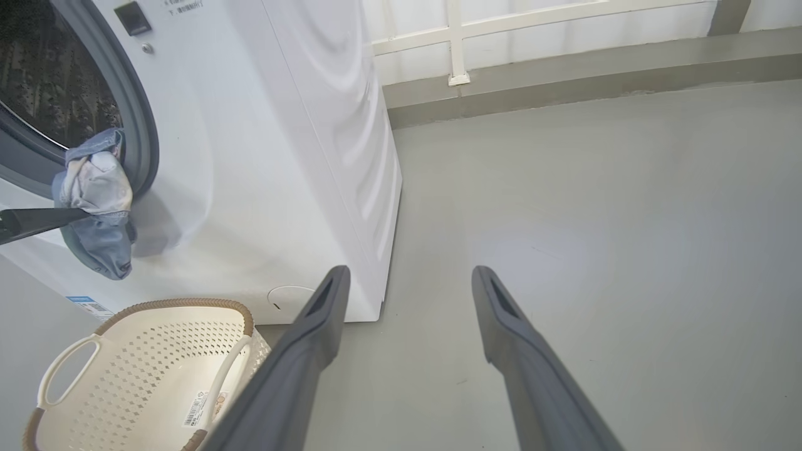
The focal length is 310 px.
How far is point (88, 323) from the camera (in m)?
0.643
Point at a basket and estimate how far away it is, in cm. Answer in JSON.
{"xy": [182, 349], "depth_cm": 49.8}
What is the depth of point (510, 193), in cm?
65.7
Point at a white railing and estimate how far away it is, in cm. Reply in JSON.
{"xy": [452, 33], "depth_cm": 86.9}
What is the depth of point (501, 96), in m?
0.924
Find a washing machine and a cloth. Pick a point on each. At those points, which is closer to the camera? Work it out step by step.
Washing machine: pixel (232, 82), depth ≈ 23.4 cm
Cloth: pixel (90, 186), depth ≈ 30.5 cm
Comparison: 23.4 < 30.5
Closer to the camera: washing machine
